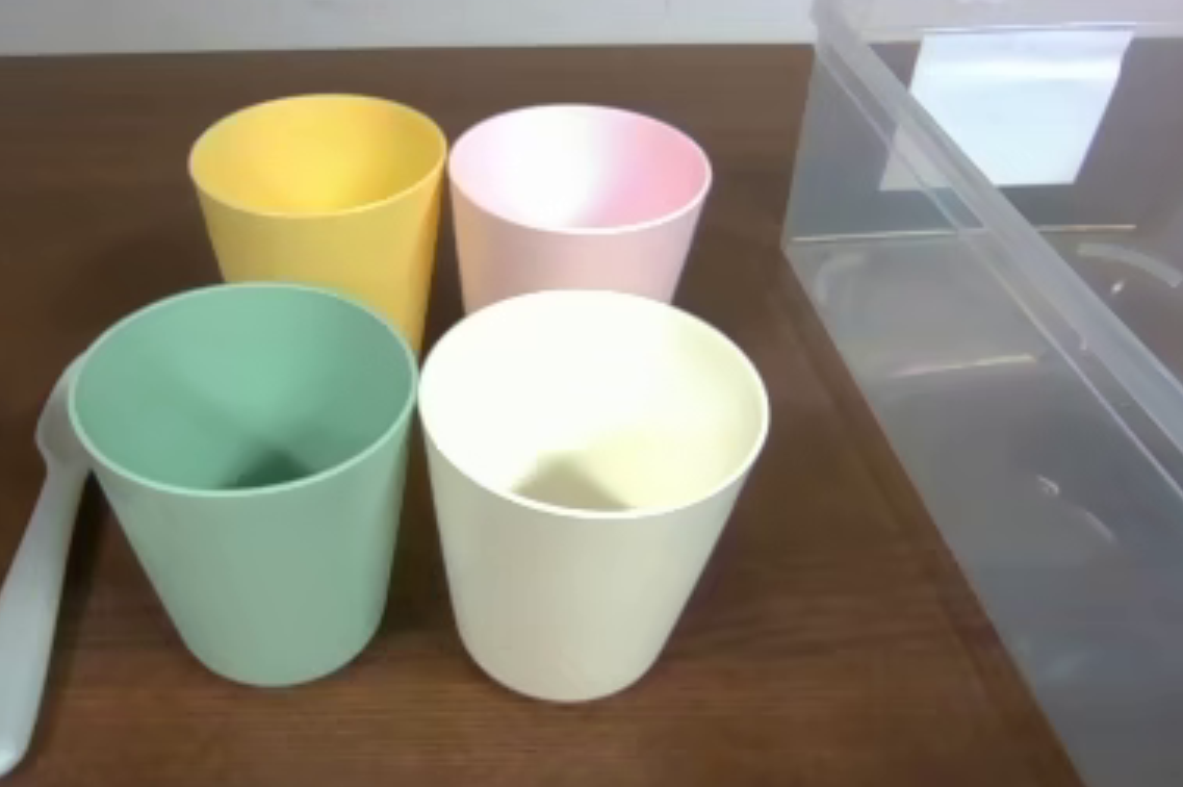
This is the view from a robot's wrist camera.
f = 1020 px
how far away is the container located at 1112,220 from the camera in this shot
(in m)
Its depth is about 0.420 m.
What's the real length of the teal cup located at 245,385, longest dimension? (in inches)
Roughly 3.9 in at its longest.
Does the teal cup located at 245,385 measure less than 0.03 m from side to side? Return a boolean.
false
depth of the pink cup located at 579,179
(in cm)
33.1 cm from the camera.
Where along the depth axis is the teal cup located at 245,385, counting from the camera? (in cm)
27.0 cm.
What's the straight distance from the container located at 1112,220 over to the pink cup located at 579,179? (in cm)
I get 25.2 cm.
